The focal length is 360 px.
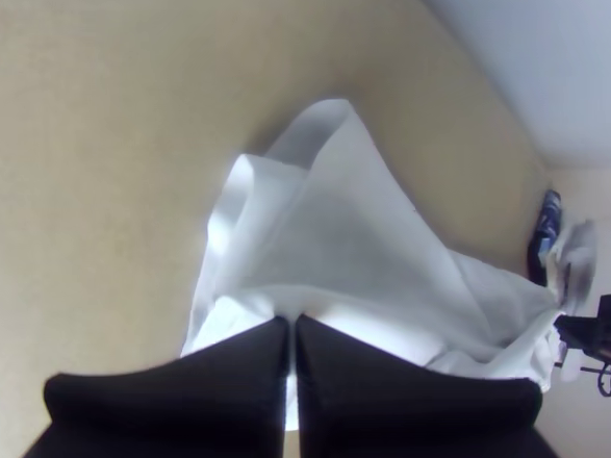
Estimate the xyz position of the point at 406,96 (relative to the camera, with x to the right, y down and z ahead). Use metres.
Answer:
(0.086, -0.112, 0.281)

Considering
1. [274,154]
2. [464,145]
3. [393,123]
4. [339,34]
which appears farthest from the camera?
[464,145]

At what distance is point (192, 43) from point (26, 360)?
171 mm

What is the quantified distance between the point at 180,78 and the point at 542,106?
849 mm

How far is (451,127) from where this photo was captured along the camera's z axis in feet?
1.10

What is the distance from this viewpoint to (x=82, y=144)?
13.0 centimetres

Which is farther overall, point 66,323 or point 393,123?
point 393,123

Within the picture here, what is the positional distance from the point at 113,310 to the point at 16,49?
0.420ft

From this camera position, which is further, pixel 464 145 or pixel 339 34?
pixel 464 145

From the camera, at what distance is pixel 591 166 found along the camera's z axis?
0.89 meters

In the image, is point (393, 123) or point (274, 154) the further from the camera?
point (393, 123)

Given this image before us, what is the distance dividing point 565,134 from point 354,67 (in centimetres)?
87.4

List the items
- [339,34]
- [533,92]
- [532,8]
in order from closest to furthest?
1. [339,34]
2. [532,8]
3. [533,92]

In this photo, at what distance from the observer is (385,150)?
26.1cm

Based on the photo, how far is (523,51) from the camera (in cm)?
52.8

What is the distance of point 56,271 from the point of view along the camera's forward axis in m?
0.12

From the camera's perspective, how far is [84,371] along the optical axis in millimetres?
130

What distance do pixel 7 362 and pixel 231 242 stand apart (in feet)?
0.40

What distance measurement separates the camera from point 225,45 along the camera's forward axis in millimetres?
172

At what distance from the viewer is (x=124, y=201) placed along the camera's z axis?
0.14m

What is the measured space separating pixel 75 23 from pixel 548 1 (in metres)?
0.62

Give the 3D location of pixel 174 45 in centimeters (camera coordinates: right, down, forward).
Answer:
(-6.4, -9.2, 15.4)

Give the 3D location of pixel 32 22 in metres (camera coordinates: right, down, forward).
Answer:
(-0.121, -0.094, 0.106)
